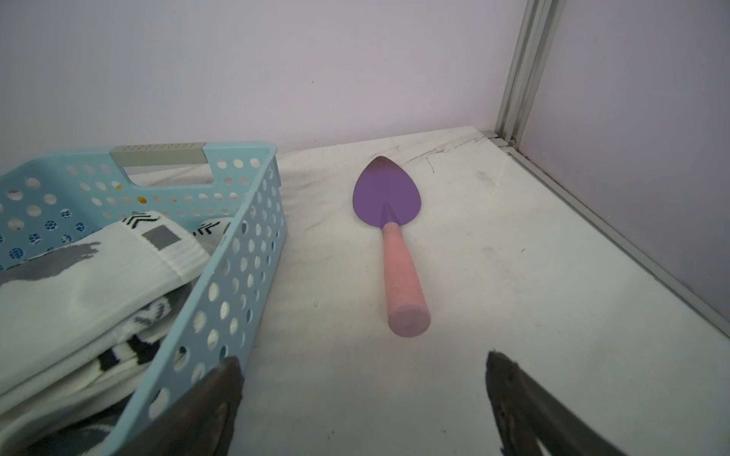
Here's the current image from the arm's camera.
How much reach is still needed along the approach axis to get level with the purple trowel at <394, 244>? 4.4 in
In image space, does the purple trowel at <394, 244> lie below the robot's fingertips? No
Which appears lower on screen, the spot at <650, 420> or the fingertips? The spot at <650, 420>
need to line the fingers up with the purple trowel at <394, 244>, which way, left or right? Right
